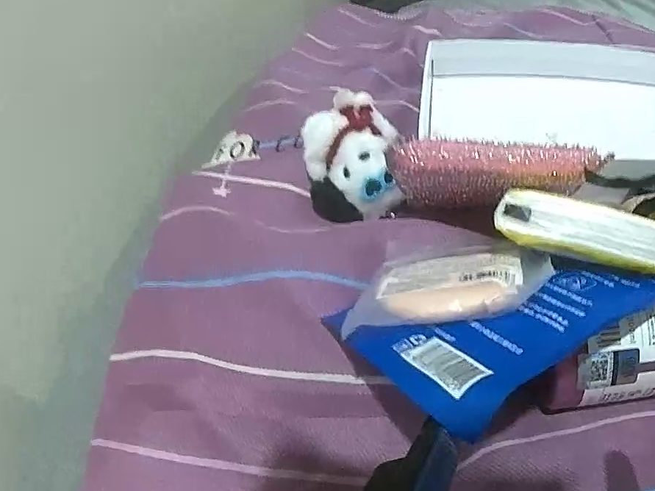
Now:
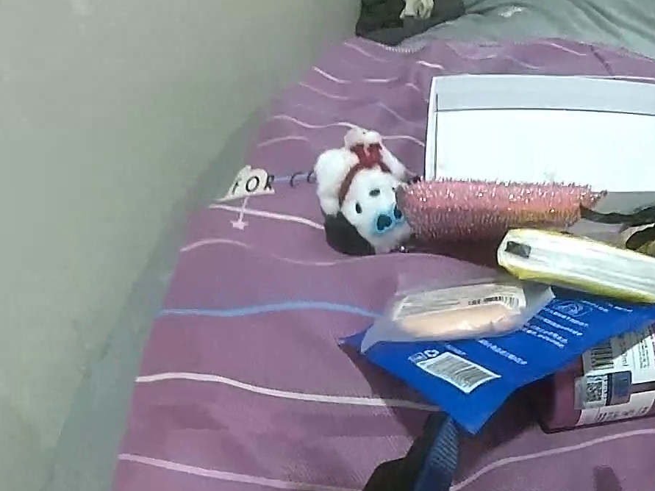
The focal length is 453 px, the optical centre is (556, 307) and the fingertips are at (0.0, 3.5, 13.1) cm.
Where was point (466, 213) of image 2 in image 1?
[460, 174]
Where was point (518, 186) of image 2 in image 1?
[518, 147]
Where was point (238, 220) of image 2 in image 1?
[221, 187]
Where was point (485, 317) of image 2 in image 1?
[478, 296]
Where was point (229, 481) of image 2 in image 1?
[203, 467]
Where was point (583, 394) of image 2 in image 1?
[587, 374]
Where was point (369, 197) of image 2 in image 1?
[358, 161]
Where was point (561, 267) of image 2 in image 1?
[563, 233]
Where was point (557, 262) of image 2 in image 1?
[560, 226]
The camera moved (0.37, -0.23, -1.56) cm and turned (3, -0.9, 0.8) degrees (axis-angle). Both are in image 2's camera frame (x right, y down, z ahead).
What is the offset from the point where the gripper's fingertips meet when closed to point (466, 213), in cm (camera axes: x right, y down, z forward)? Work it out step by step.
Same point in image 1: (460, 174)
Lens distortion: too large to triangulate
Depth by eye ~ 20.6 cm
Right of the camera ~ -4.2 cm
Down from the camera ~ -4.4 cm
From the fingertips = (right, down, depth) - fingertips = (-4.2, -4.4, 20.6) - (0.0, 3.5, 13.1) = (-4.2, -7.9, 7.5) cm
Would the fingertips close on that exact spot? no
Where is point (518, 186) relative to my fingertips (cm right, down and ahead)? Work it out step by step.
Same point in image 1: (518, 147)
Lens distortion: too large to triangulate
Depth by eye ~ 20.9 cm
Right of the camera ~ -1.8 cm
Down from the camera ~ -5.8 cm
From the fingertips = (right, down, depth) - fingertips = (-1.8, -5.8, 20.9) - (0.0, 3.5, 13.1) = (-1.8, -9.3, 7.8) cm
Would the fingertips close on that exact spot? no
